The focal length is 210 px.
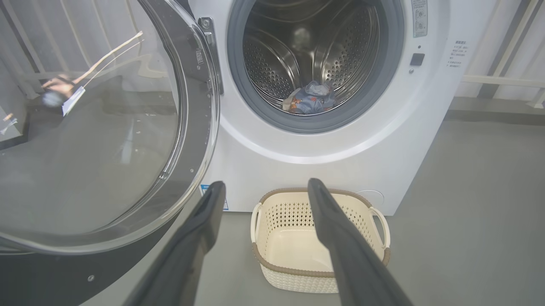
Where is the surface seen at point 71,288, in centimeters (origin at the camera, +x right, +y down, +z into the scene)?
(-21.6, 15.1, 21.1)

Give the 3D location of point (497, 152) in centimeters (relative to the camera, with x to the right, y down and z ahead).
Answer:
(99.7, 1.5, 87.1)

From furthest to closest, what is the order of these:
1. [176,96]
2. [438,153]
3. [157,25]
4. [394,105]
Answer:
[438,153] → [394,105] → [176,96] → [157,25]

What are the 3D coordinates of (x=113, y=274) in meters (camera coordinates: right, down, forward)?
(-0.206, 0.164, 0.263)

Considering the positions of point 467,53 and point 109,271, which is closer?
point 109,271

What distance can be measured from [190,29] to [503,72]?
1616mm

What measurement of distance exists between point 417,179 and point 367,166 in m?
0.387

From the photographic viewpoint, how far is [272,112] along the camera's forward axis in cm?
46.2

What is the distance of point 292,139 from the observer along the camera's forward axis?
1.609 feet

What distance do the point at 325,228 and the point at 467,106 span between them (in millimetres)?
1577

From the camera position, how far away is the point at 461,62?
1.167 feet

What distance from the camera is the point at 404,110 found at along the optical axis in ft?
1.401

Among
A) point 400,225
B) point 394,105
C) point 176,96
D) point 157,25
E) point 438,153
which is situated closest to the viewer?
point 157,25

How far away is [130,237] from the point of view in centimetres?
17.9

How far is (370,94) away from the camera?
0.417 metres

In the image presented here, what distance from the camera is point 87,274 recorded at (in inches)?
8.96

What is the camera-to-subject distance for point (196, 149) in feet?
1.034

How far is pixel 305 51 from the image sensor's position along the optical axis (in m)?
0.701

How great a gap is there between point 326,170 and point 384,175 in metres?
0.143

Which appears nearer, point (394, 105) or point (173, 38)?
point (173, 38)

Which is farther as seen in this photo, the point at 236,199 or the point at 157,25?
the point at 236,199

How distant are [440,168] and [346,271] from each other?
97.6cm

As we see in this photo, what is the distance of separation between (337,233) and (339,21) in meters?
0.702
